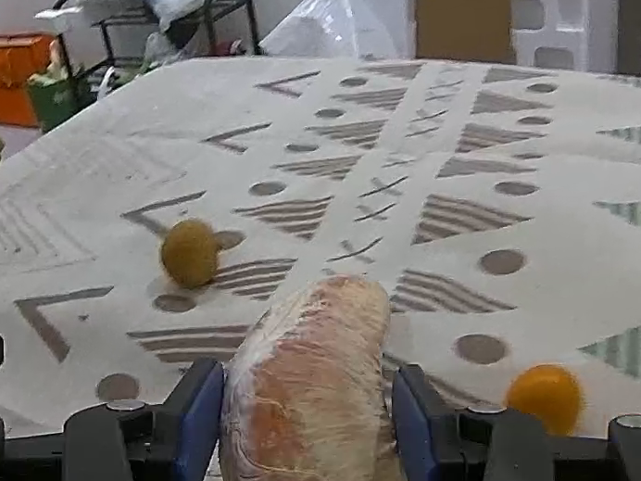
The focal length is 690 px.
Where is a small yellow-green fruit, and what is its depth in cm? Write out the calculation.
Pixel: (191, 252)
Edge pixels: (189, 220), (189, 287)
Size in pixels = 287 − 220 = 67 px
Physical size ≈ 2.8 cm
Distance = focal length × physical size / size in pixels = 690 × 2.8 / 67 = 28.8 cm
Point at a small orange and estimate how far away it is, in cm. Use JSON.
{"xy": [546, 390], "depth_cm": 19.4}
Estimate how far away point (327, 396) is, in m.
0.119
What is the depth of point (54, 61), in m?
2.111
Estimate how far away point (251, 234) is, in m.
0.317
